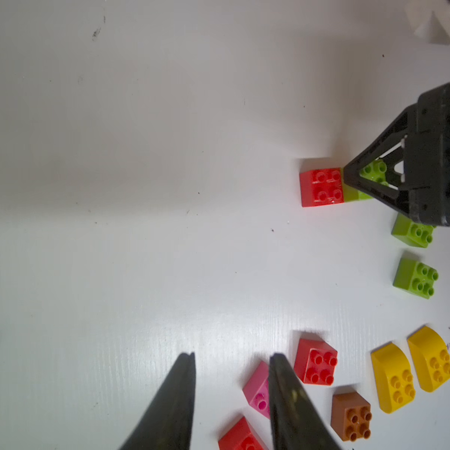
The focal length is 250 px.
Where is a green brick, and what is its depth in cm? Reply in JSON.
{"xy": [414, 278], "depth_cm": 26.9}
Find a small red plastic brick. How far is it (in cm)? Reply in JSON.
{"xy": [317, 357], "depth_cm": 23.5}
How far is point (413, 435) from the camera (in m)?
0.297
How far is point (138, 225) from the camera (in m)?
0.208
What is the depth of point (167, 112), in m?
0.212
